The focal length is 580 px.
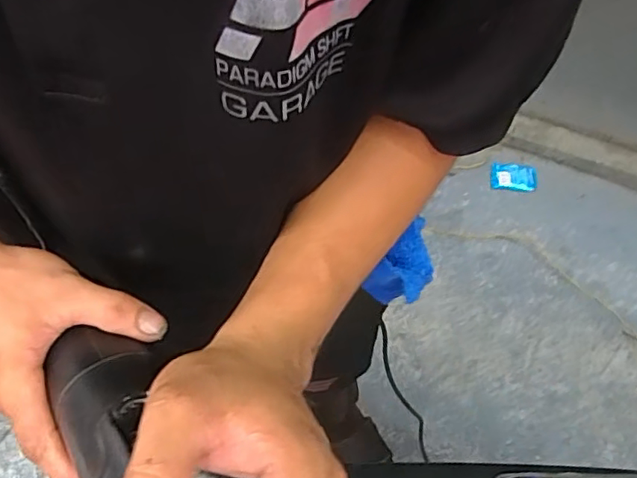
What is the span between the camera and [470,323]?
1291mm

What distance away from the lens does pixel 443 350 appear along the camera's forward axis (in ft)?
4.108

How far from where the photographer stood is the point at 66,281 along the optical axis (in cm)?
32.3

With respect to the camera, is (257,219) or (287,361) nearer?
(287,361)

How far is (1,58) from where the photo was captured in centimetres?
22.3

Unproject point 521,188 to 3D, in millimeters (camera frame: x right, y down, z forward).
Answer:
(515, -128, 1470)

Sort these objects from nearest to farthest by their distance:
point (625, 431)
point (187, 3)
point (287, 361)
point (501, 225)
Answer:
point (187, 3) < point (287, 361) < point (625, 431) < point (501, 225)

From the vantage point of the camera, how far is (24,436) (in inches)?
11.76

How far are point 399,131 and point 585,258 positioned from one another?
1.186 m

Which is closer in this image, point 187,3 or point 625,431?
point 187,3

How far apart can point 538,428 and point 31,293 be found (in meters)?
1.115

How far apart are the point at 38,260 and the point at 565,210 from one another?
134.6cm

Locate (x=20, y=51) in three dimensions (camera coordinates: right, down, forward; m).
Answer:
(-0.112, -0.071, 0.219)

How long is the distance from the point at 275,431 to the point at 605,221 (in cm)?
139.6

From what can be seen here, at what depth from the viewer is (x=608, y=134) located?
143.8 cm

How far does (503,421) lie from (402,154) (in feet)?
3.255

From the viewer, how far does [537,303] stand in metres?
1.313

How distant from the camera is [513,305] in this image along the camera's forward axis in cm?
131.6

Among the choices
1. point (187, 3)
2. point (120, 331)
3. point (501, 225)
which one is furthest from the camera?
point (501, 225)

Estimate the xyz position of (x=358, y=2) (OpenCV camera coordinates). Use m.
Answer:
(0.017, -0.101, 0.247)

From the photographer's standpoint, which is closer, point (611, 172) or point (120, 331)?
point (120, 331)

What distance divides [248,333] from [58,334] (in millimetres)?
122

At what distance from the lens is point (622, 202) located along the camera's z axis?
1431mm
